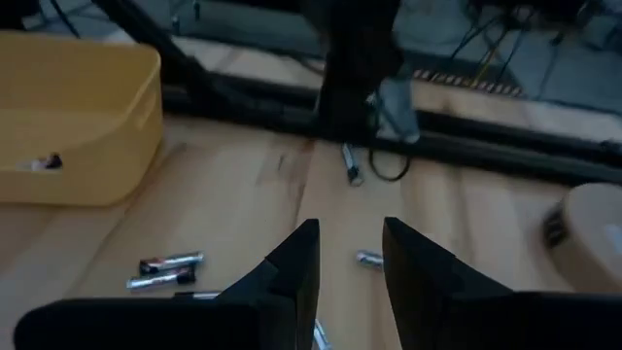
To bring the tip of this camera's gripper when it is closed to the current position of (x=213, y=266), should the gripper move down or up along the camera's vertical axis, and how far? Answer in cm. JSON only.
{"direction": "down", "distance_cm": 4.8}

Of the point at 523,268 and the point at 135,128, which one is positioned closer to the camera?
the point at 135,128

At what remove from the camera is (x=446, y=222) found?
0.289 metres

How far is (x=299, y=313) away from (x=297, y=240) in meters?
0.023

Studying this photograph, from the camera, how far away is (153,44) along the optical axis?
0.303 m

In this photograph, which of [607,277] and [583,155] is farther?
[583,155]

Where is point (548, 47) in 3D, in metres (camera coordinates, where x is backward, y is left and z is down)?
(-3.137, -2.344, -1.283)

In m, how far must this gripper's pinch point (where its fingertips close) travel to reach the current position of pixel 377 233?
0.170

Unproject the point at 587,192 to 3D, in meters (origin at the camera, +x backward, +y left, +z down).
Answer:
(-0.290, -0.252, 0.016)

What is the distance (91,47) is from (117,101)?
0.175 feet

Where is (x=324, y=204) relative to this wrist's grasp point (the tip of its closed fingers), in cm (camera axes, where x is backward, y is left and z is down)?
(-17.8, 0.1, 0.7)

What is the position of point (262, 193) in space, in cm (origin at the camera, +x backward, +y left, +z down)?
(-28.8, 4.6, 1.6)

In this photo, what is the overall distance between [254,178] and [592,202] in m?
0.306

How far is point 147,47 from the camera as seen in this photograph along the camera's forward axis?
28.6 centimetres

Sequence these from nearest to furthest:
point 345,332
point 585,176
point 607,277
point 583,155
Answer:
1. point 345,332
2. point 607,277
3. point 585,176
4. point 583,155

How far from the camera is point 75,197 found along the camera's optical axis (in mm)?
240

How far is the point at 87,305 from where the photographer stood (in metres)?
0.037

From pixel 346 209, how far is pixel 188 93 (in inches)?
8.36

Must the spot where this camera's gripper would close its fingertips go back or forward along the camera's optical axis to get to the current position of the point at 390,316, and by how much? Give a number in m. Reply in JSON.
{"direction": "forward", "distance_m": 0.112}

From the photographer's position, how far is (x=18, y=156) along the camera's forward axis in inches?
11.08

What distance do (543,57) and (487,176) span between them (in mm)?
3397

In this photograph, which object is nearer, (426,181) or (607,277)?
(607,277)

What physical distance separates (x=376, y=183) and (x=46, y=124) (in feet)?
1.089

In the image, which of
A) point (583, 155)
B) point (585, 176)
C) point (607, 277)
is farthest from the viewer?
point (583, 155)

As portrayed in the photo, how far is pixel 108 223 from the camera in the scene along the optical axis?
247 mm

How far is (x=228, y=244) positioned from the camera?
0.247 m

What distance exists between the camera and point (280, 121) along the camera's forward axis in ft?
1.125
